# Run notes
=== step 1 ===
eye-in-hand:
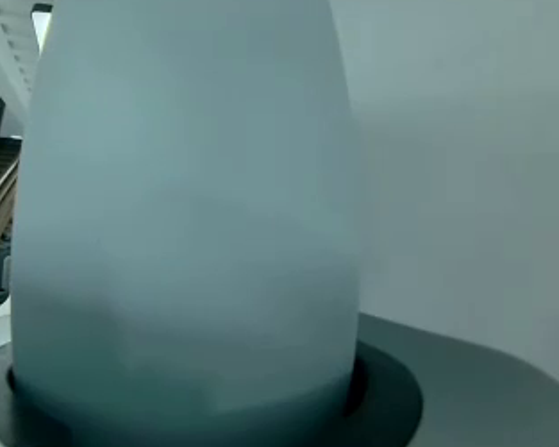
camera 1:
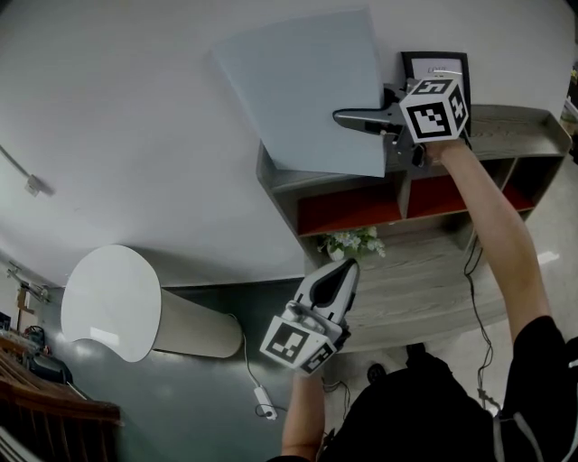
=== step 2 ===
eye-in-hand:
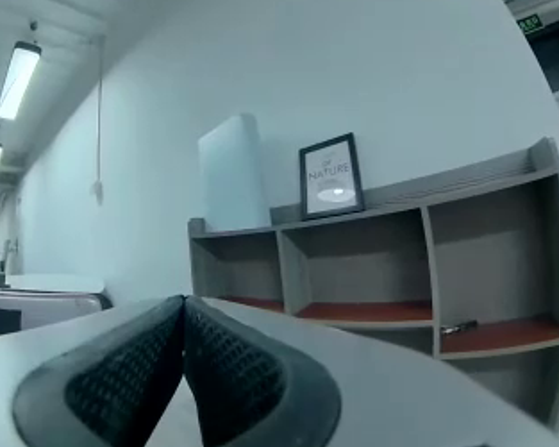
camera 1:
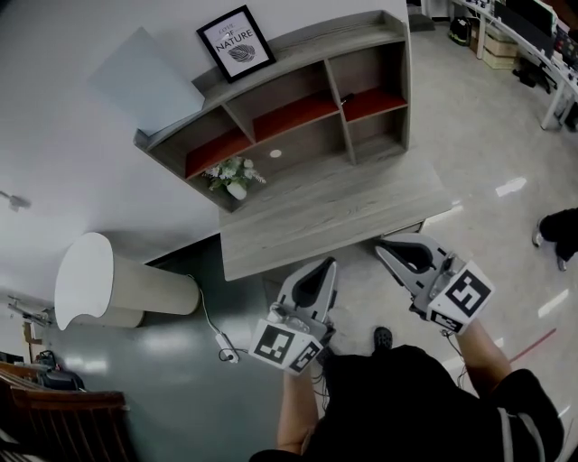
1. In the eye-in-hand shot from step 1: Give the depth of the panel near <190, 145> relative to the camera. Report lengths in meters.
0.064 m
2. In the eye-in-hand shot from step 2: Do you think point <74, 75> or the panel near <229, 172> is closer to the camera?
The panel near <229, 172>
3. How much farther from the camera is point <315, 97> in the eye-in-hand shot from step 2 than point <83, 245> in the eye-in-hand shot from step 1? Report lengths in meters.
0.678 m
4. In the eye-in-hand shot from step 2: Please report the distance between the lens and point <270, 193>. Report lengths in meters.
0.820 m
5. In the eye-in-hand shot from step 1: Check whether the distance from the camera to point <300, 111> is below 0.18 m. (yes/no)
Yes
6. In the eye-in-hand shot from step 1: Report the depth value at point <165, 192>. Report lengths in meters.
0.062 m
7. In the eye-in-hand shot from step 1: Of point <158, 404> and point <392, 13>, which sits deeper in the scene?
Point <392, 13>
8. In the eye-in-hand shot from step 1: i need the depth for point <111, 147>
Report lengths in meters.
0.056 m
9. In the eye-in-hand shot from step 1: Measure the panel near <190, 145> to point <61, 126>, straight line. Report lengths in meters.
0.035 m
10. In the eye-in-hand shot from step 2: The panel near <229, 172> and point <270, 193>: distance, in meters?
0.142 m
